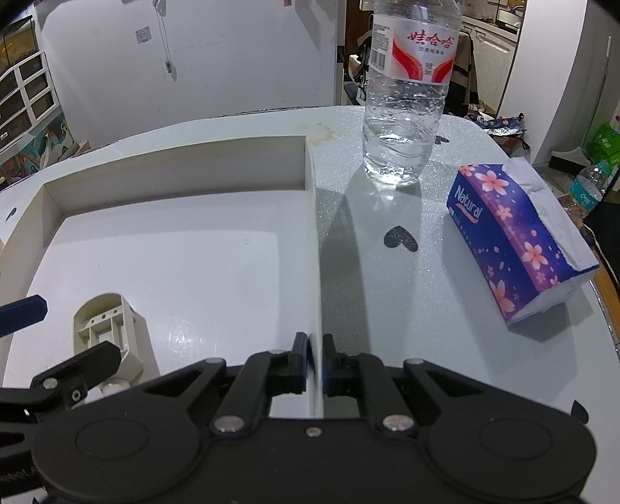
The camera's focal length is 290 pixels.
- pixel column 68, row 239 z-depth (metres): 0.214
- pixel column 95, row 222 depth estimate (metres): 0.226
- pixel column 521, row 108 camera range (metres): 1.034
